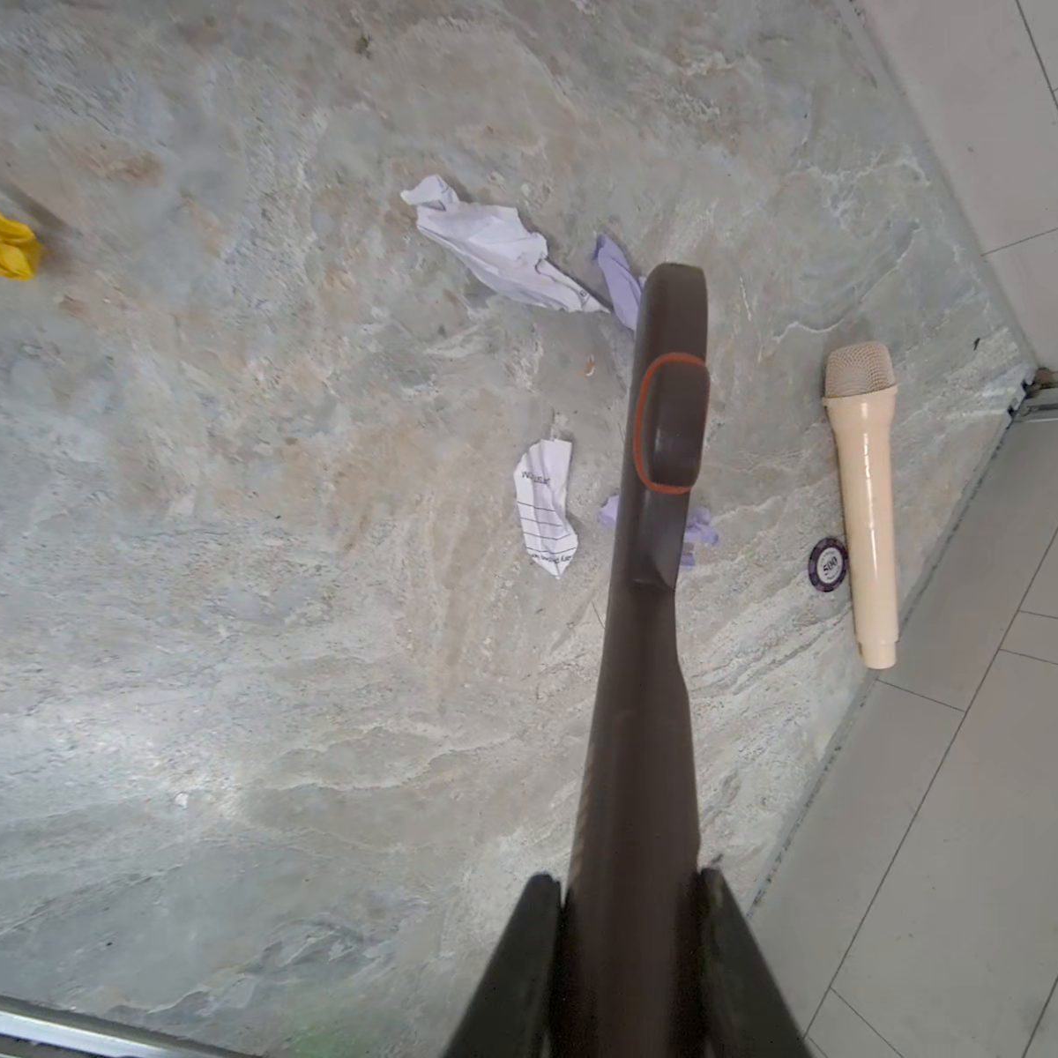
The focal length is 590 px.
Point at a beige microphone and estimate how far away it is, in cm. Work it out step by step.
Pixel: (860, 387)
Opposite edges: (859, 344), (862, 657)
Size in the image = √((862 - 859)² + (657 - 344)²) = 313 px
Actual size ≈ 22.6 cm
Depth = focal length · actual size / size in the image = 590 · 22.6 / 313 = 42.6 cm
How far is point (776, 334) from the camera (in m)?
0.417
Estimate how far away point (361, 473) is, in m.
0.308
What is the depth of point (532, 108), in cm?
32.4
